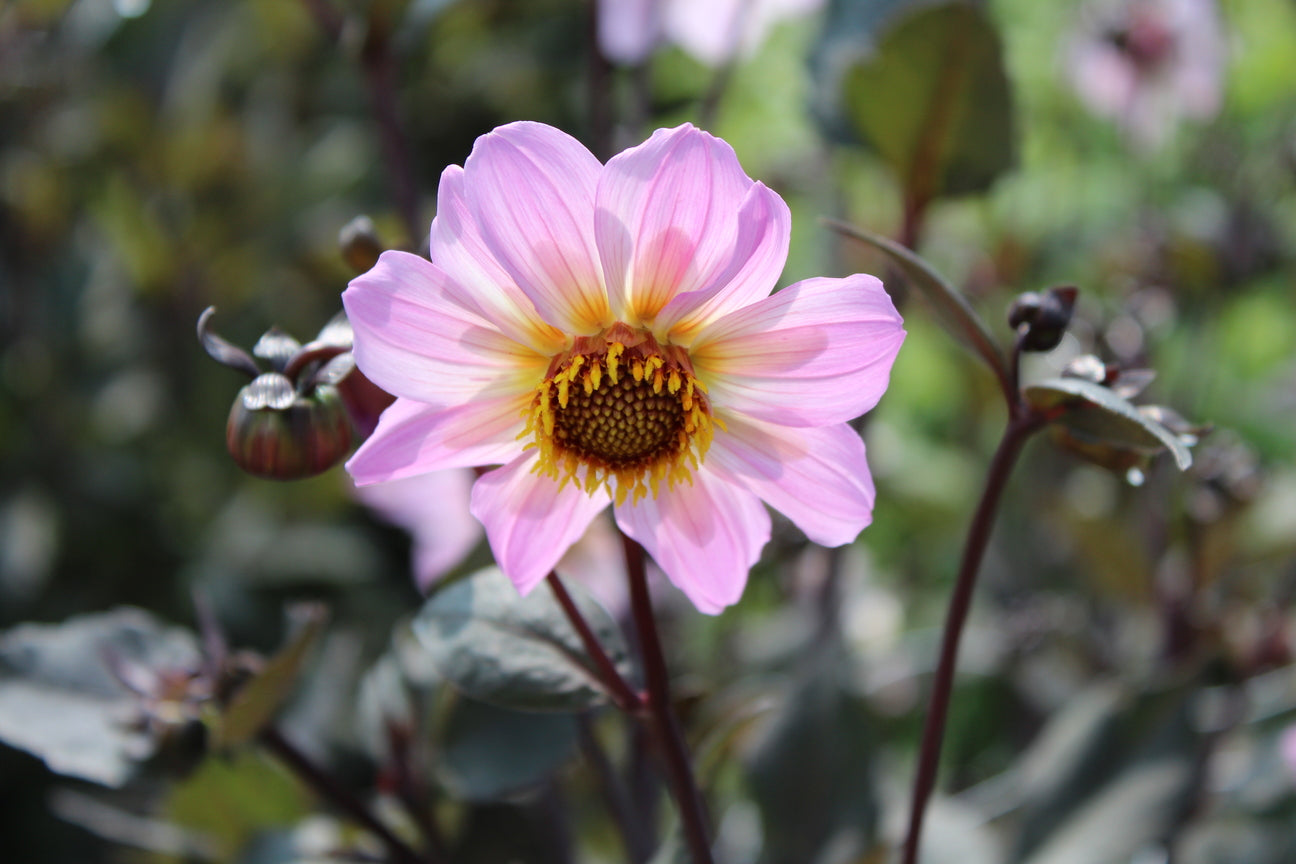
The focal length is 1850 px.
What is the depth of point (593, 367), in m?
0.29
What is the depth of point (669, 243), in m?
0.27
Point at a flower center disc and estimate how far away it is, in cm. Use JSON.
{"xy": [620, 415], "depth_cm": 28.4}
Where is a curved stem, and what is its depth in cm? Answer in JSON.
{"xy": [596, 650], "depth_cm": 28.9}
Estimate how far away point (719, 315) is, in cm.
27.9
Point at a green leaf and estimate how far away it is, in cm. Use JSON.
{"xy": [517, 645], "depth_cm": 30.8}
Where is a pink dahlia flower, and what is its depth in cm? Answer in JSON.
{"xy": [622, 356], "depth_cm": 29.0}
